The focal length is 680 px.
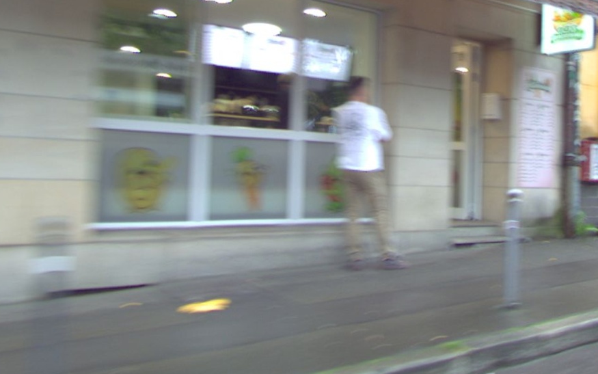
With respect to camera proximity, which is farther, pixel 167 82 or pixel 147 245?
pixel 167 82

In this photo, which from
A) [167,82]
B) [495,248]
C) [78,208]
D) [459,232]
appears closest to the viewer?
[78,208]

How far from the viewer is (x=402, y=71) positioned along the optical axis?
7.33 metres

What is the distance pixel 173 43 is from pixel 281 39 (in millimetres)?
1631

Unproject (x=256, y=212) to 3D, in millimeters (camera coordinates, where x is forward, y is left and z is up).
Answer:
(6743, 413, -244)

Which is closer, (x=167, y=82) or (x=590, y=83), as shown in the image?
(x=590, y=83)

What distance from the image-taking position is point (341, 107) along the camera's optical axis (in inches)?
259

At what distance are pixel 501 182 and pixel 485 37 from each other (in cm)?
182

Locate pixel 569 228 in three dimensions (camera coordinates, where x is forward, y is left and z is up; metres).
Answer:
(8.98, -3.60, -0.53)

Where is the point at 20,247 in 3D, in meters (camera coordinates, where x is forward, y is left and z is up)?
(5.25, 2.11, -0.44)

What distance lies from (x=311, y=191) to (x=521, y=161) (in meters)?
3.09

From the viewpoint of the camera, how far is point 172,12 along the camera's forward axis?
7.86 m

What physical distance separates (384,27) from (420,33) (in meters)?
0.42

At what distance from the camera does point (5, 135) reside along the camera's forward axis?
5188mm

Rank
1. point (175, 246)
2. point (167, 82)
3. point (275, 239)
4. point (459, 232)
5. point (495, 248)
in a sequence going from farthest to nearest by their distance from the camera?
point (167, 82) → point (459, 232) → point (495, 248) → point (275, 239) → point (175, 246)

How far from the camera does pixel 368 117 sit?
6546mm

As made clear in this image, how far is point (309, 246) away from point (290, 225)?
0.30 metres

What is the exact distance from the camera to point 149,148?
6118mm

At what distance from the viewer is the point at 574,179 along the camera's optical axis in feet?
29.5

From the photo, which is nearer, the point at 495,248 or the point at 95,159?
the point at 95,159

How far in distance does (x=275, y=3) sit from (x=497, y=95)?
3044mm

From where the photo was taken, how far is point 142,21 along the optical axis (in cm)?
973

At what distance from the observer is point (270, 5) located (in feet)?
27.6
